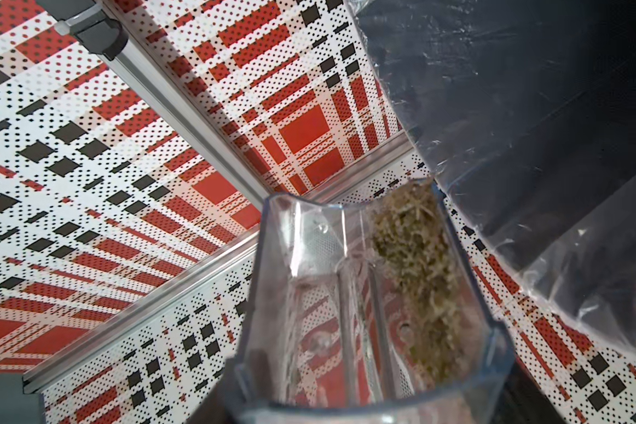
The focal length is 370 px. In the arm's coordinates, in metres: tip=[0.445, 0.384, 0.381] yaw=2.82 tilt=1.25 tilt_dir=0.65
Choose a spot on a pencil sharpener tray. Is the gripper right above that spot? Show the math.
Pencil sharpener tray: at (369, 335)
Where the gripper would land: (371, 379)
Error right in the picture ~ -0.008 m
Error up in the picture ~ -0.012 m (measured parallel to the ground, though from here the point appears above the landing spot)
Picture right, in the arm's axes = (cos(yaw), sin(yaw)) = (cos(2.82), sin(2.82)) = (-0.949, 0.316)
Picture up, in the arm's axes = (-sin(yaw), cos(yaw)) = (-0.316, -0.949)
Move = error right * picture right + error up * picture up = -0.008 * (-0.949, 0.316) + (-0.012) * (-0.316, -0.949) = (0.011, 0.009) m
Target = tip + move = (0.445, 0.384) + (0.011, 0.009) = (0.456, 0.393) m
Length of the move = sqrt(0.011**2 + 0.009**2) = 0.014 m
Lined up (within 0.02 m)? 0.014 < 0.02, so yes
